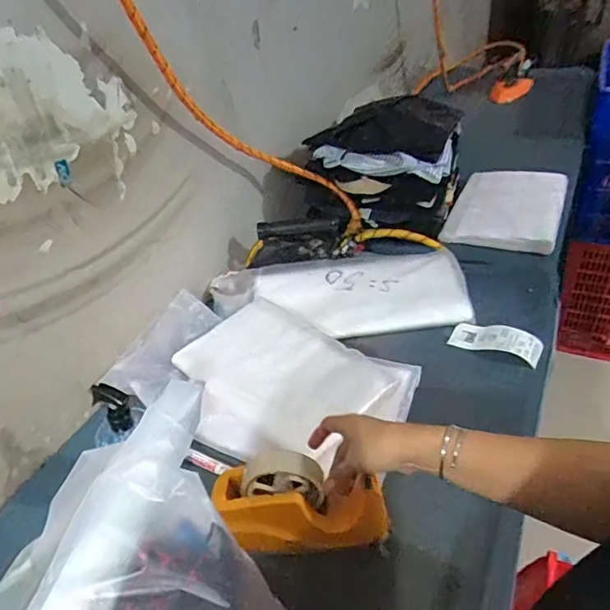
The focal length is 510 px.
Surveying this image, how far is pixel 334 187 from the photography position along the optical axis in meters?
1.068

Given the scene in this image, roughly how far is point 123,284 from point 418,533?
0.543m

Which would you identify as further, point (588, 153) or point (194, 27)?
point (588, 153)

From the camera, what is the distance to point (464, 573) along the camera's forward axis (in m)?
0.547

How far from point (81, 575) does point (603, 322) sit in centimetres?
195.2

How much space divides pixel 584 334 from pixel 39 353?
5.879 feet

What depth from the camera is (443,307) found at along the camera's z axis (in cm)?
87.2

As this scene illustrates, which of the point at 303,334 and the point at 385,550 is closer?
the point at 385,550

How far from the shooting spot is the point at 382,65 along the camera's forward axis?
1.682m

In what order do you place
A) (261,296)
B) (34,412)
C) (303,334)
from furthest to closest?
(261,296)
(303,334)
(34,412)

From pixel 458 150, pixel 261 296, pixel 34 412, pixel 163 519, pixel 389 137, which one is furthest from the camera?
pixel 458 150

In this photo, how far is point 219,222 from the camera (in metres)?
0.994

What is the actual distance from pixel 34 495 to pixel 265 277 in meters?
0.513

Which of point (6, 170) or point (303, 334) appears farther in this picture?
point (303, 334)

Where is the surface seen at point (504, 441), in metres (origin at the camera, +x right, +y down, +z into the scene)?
(0.182, 0.125, 0.469)

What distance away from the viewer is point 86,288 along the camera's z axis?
0.723 m

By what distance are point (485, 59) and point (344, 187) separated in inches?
55.86

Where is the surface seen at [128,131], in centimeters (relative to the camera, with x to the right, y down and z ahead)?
(-25.1, -24.7, 73.0)

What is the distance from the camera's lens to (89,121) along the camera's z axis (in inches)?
26.07

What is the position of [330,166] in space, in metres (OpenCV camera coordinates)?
(0.051, -0.284, 1.055)

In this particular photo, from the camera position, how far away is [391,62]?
65.76 inches

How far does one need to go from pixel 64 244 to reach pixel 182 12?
1.380ft

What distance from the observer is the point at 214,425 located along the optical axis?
28.99 inches
